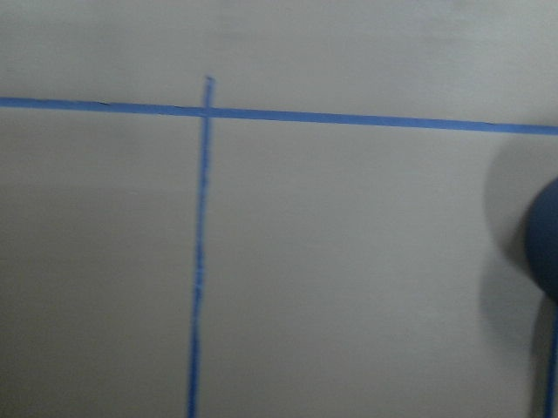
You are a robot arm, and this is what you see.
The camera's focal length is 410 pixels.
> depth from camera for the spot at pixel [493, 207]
Looks like 442 mm.
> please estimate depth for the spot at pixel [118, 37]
Roughly 406 mm.
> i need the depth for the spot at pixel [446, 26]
The spot at pixel [446, 26] sits about 430 mm away.
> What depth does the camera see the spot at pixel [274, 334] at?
Somewhere near 431 mm.
